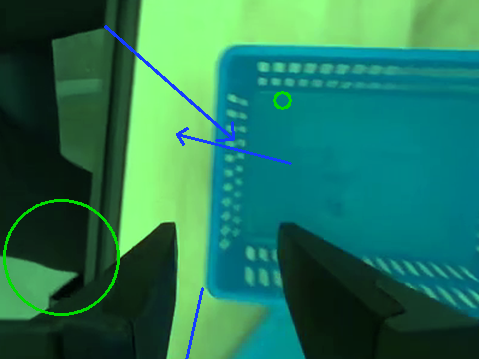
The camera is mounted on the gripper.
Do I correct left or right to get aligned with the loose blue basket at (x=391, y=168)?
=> right
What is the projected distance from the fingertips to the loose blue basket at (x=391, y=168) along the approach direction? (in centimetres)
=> 10.1
